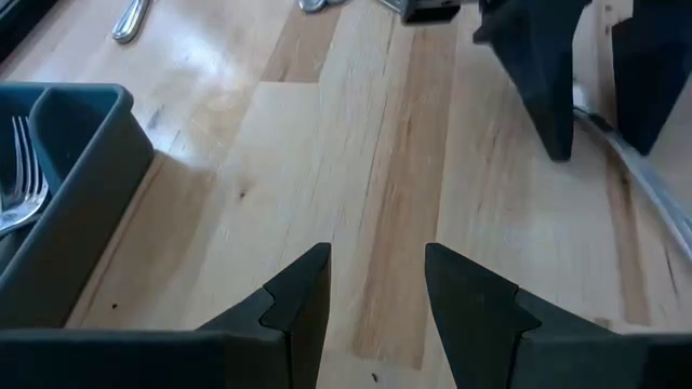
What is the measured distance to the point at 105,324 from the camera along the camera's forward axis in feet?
0.589

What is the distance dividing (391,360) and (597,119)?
16.2 cm

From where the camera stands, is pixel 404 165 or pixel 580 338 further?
pixel 404 165

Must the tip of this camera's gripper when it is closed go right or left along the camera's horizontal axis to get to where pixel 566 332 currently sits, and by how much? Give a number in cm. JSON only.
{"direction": "right", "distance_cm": 2.6}

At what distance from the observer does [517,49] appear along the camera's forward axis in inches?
6.70

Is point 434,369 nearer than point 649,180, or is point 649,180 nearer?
point 434,369

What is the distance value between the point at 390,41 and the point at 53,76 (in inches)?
11.34

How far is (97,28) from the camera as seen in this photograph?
1.053ft

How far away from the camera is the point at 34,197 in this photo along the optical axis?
0.223 m

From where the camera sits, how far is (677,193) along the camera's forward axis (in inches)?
6.28

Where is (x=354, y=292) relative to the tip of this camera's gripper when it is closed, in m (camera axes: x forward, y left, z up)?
(0.056, 0.008, -0.026)

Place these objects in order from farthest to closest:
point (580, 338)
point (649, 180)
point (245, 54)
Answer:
point (245, 54) → point (649, 180) → point (580, 338)

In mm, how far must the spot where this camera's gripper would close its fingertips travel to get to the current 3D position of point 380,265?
61

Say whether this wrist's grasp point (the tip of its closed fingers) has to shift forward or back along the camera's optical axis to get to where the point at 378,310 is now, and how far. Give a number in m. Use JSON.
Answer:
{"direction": "forward", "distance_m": 0.050}

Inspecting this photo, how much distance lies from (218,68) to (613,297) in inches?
10.83

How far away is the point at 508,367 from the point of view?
6.3 centimetres

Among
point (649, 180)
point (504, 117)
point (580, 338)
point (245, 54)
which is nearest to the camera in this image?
point (580, 338)

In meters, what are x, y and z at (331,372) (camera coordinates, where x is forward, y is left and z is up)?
(0.150, 0.007, -0.076)

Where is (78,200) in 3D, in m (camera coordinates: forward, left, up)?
(0.176, 0.137, -0.002)

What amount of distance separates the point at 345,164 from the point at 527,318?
14.7cm

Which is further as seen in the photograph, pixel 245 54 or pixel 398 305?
pixel 245 54

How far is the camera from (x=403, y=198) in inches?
7.22

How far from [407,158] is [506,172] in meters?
0.052

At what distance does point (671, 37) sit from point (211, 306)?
243mm

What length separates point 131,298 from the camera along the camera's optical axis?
184 millimetres

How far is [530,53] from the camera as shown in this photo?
16.4 centimetres

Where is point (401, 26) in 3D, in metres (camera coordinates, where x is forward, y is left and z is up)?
(0.246, -0.038, 0.121)
